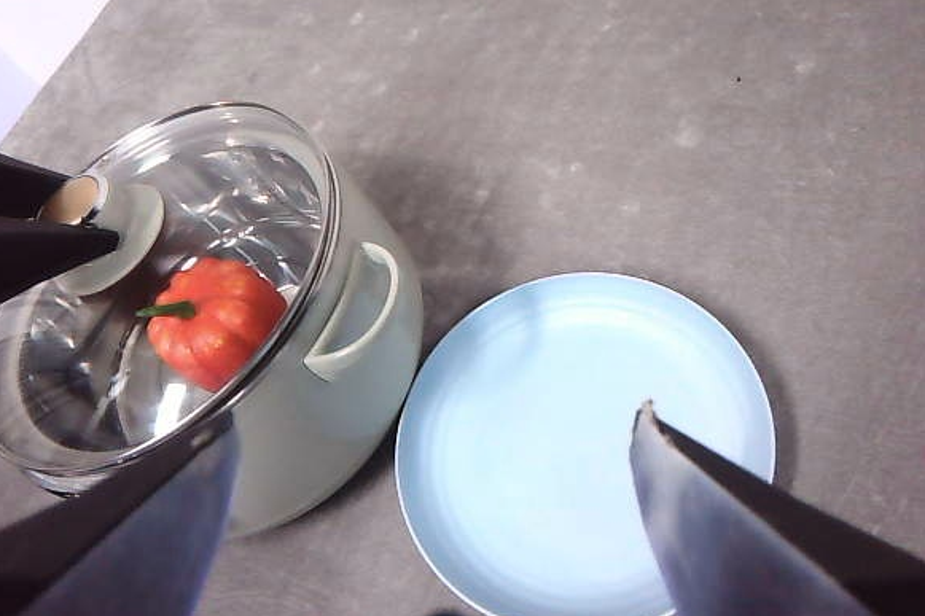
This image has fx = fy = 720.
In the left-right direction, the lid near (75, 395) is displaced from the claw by 217 millimeters to the left.
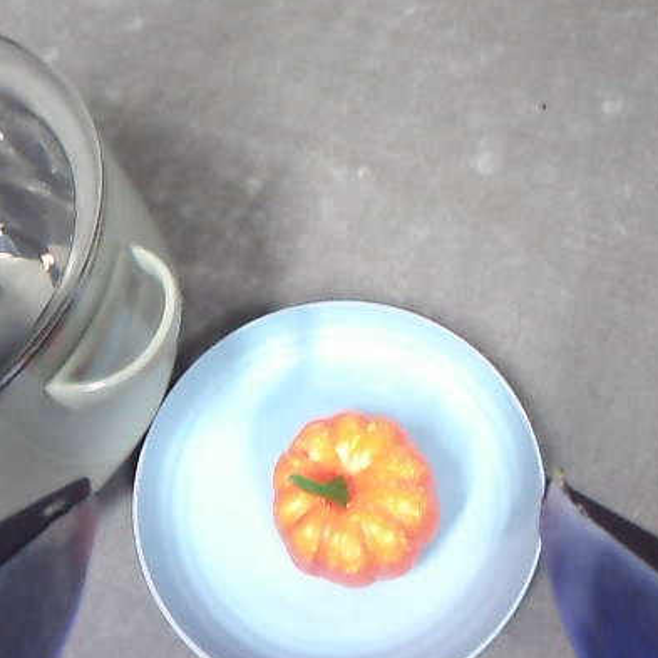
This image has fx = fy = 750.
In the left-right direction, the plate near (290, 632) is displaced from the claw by 14 millimeters to the left.
